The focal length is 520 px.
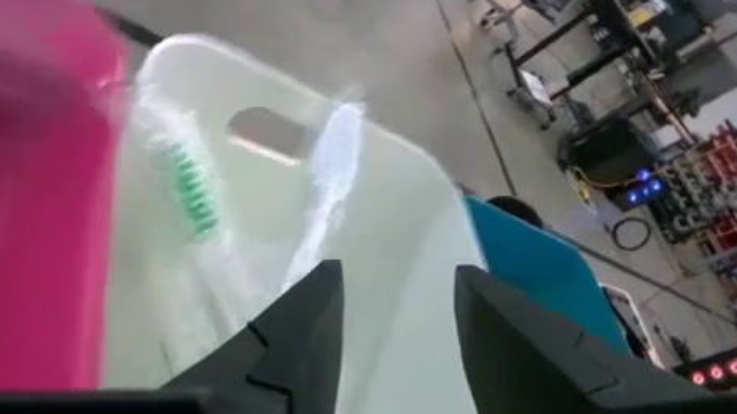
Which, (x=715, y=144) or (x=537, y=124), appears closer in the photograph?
(x=537, y=124)

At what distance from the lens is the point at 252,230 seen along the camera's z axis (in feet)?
0.72

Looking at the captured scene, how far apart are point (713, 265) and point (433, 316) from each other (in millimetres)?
6188

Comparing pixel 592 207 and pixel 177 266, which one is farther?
pixel 592 207

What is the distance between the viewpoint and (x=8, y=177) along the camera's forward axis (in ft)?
0.52

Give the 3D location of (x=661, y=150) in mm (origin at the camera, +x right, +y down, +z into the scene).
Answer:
(2509, -485, 4461)

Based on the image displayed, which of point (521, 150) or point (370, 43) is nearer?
point (370, 43)

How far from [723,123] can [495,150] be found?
106.10 inches

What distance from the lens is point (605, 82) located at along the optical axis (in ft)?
15.79

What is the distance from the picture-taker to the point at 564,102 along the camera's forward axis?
4.65m

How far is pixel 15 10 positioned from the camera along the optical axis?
0.13 m

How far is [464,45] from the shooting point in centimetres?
369.2

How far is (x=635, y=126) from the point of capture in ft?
13.37

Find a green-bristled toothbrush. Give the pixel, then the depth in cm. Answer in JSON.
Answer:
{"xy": [193, 190], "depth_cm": 12.9}

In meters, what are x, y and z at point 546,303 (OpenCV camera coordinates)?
(0.125, 0.067, 0.366)

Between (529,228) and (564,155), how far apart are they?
4136mm

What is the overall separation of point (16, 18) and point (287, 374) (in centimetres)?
12.8

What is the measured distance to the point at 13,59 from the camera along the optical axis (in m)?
0.14
